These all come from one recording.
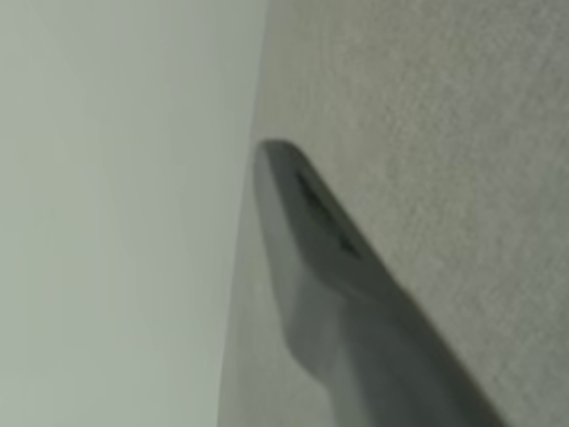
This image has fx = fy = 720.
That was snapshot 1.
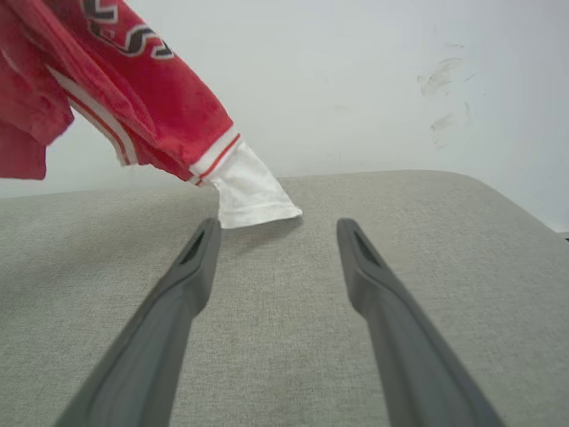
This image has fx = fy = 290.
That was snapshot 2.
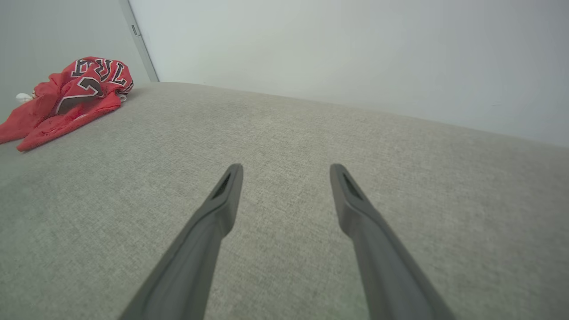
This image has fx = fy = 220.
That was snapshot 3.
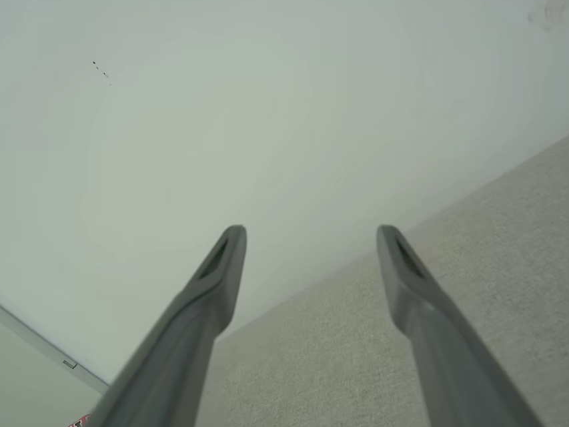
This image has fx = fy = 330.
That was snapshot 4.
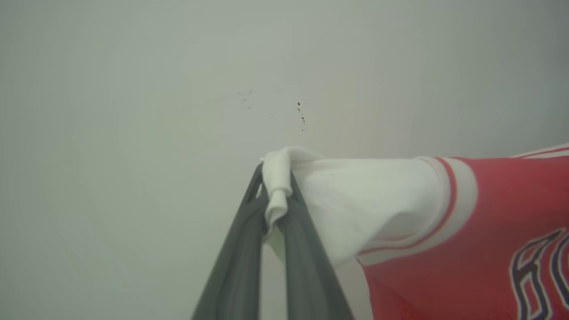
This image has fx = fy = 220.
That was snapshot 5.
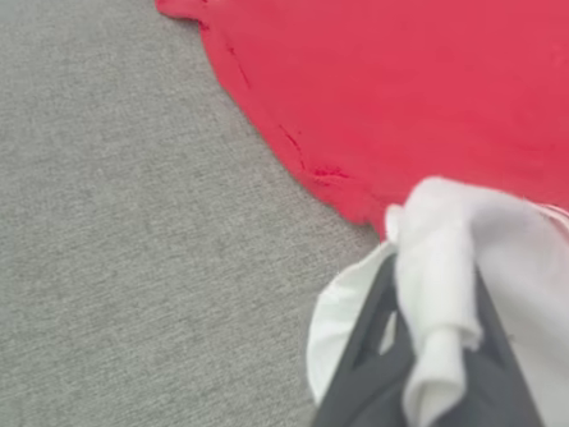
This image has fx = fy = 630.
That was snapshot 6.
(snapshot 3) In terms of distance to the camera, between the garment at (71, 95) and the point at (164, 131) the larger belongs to the garment at (71, 95).
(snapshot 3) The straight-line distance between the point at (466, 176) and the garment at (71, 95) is 505 mm.
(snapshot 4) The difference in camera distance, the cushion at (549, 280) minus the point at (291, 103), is -337 mm.
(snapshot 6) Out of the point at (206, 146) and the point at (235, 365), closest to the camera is the point at (235, 365).
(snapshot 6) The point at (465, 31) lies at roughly 306 mm from the camera.
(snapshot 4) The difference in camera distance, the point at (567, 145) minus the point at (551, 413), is 188 mm.
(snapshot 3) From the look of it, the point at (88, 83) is 329 mm from the camera.
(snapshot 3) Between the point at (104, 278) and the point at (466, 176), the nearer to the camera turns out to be the point at (104, 278).
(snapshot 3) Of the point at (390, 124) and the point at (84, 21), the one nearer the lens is the point at (390, 124).
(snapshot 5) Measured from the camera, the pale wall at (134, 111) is 386 mm away.
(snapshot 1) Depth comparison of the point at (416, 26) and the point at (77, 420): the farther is the point at (77, 420).
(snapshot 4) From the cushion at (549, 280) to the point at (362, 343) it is 175 mm.
